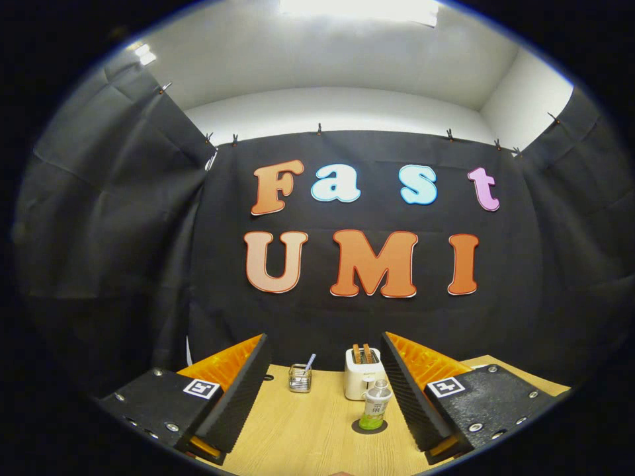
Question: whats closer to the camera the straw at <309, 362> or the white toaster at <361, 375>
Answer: white toaster

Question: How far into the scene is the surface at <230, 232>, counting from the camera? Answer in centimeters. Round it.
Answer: 101

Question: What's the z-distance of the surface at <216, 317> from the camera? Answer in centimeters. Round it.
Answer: 89

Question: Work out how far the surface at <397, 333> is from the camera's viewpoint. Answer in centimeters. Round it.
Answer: 75

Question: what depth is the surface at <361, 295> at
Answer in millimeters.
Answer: 821

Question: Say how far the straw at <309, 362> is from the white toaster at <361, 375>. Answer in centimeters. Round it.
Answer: 25

